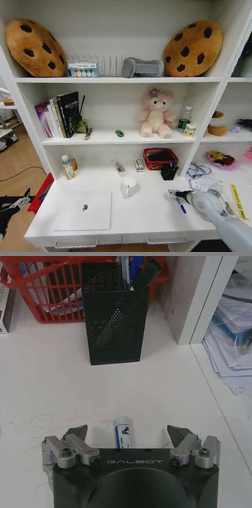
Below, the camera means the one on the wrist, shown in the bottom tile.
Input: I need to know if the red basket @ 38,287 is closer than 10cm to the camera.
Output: No.
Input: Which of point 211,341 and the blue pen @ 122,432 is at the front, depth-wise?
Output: blue pen @ 122,432
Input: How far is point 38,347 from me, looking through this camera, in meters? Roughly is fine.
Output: 0.31
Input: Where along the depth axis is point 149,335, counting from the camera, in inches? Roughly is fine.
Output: 13
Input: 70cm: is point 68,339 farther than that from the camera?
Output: No.
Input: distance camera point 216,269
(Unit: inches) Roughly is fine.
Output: 9
